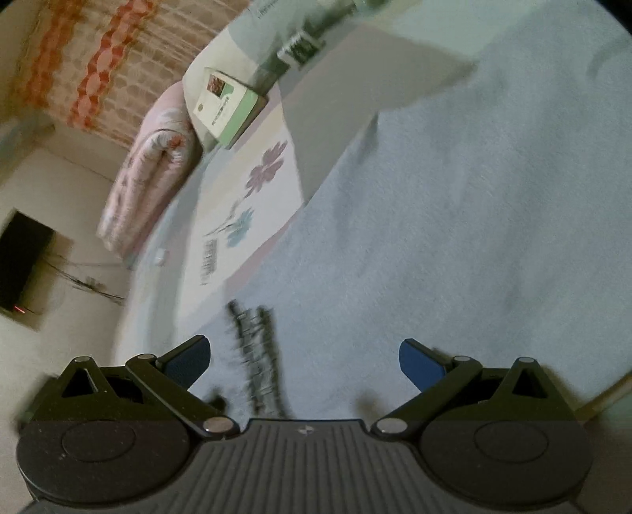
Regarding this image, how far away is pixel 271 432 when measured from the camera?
0.182 feet

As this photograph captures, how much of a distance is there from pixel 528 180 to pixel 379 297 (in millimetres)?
128

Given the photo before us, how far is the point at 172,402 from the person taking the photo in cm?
6.4

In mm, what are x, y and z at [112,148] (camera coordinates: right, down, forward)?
(-1884, -1191, 2191)

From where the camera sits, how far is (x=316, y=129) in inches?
14.74

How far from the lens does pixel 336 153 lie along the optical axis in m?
0.311

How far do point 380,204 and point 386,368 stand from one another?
125mm

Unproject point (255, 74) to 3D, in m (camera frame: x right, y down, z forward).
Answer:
(-0.135, -0.516, 0.635)

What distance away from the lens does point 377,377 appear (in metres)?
0.170

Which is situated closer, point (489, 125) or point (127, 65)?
point (489, 125)

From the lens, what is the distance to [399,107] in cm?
25.5

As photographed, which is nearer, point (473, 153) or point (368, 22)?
point (473, 153)

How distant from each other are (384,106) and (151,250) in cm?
105.0

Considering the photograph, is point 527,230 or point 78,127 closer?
point 527,230

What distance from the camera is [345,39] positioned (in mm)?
443

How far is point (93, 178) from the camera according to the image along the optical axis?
6.820 ft

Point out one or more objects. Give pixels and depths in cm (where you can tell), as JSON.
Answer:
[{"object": "garment", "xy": [454, 217], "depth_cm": 17.1}, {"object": "book", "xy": [226, 104], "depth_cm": 67.4}, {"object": "dark gathered band", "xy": [256, 355]}, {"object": "quilt", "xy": [149, 178], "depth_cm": 100.0}, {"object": "dark flat box", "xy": [22, 264]}]

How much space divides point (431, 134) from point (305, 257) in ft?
0.511
